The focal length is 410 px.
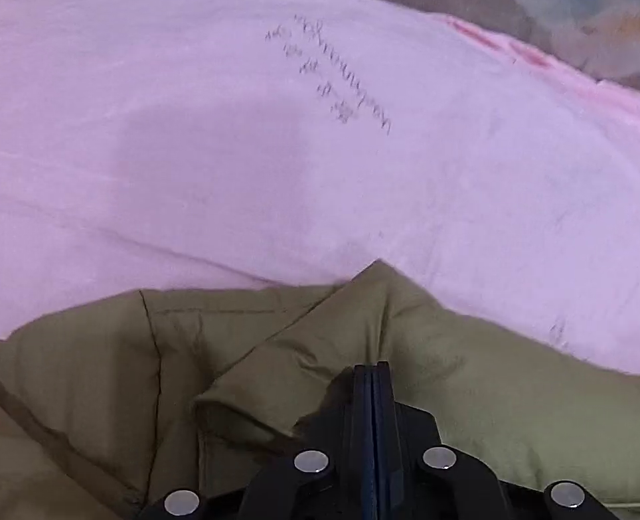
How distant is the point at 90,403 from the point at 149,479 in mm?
32

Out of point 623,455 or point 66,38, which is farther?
point 66,38

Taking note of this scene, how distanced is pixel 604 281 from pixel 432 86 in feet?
0.449

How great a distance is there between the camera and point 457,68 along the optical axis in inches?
8.60

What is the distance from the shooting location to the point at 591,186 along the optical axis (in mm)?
191

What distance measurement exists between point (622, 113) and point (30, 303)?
0.404 m

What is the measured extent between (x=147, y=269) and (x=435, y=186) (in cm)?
12.5

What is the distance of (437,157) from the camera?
18.2 cm

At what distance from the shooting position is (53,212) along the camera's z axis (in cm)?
15.7

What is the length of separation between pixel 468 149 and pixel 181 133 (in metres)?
0.137

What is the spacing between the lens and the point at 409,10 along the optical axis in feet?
0.885

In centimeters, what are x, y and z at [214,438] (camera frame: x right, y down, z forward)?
(-3.5, 5.6, 11.9)

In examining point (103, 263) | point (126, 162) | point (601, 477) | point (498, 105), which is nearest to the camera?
point (601, 477)

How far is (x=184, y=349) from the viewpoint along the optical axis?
13.4cm

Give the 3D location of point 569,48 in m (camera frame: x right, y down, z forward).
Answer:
(0.207, -0.185, 0.270)

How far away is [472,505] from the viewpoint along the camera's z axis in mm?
57

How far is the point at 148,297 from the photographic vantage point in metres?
0.139

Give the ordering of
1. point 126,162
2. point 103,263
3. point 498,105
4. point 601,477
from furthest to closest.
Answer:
point 498,105
point 126,162
point 103,263
point 601,477

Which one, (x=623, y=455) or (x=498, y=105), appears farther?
(x=498, y=105)

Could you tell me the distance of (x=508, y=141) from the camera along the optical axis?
0.194 meters

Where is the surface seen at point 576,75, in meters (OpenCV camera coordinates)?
(0.215, -0.163, 0.276)

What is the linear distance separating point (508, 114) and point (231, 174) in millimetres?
155

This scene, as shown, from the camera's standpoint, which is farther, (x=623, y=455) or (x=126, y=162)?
(x=126, y=162)
